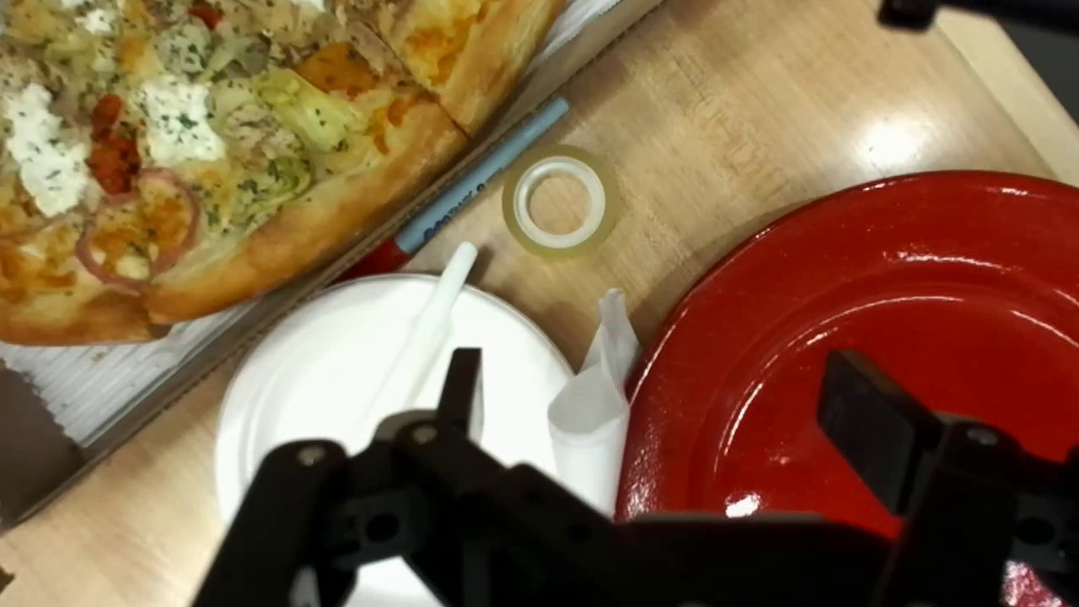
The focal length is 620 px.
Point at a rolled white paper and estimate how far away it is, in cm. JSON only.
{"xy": [591, 455], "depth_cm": 20.4}
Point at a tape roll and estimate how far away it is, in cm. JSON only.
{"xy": [561, 246], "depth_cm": 24.8}
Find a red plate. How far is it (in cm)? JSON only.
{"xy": [674, 404], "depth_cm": 24.3}
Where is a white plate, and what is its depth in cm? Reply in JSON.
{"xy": [313, 362], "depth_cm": 25.7}
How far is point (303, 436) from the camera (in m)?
0.260
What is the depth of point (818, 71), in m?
0.249
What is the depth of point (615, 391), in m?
0.205
